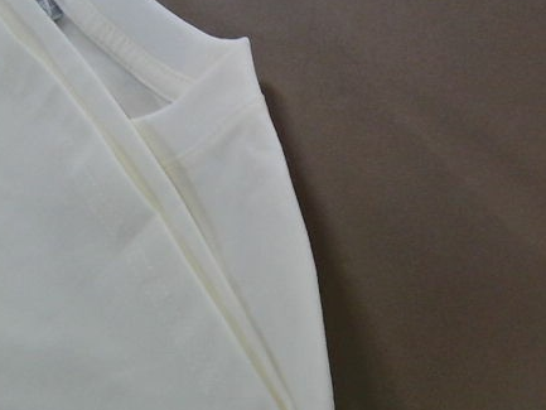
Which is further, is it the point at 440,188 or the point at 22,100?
the point at 22,100

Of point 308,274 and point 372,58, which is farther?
point 372,58

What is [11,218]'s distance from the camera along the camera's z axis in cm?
23.9

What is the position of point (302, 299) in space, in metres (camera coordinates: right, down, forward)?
(0.008, 0.028, 0.171)

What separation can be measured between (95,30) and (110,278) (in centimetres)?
9.8

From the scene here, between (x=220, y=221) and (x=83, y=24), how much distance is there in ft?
0.34

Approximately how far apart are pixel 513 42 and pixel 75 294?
0.602ft

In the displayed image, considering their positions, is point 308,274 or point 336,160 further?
point 336,160

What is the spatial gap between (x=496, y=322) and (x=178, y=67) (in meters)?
0.14

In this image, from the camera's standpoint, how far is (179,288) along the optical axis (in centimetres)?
20.0

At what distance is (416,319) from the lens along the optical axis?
7.81 inches

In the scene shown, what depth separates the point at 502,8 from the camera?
7.77 inches

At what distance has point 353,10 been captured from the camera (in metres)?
0.21

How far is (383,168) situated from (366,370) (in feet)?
0.23

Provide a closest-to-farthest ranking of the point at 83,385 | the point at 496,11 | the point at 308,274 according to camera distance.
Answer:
the point at 308,274 → the point at 496,11 → the point at 83,385

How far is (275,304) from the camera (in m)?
0.18

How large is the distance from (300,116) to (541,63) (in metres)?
0.08

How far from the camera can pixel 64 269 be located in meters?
0.23

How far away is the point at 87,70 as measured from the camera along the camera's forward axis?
23.0 centimetres

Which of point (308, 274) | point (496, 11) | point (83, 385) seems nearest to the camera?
point (308, 274)

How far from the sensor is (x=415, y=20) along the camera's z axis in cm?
20.2

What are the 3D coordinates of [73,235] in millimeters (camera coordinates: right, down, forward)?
(-77, 12, 225)

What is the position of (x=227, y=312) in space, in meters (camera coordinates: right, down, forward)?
(-0.014, 0.034, 0.186)
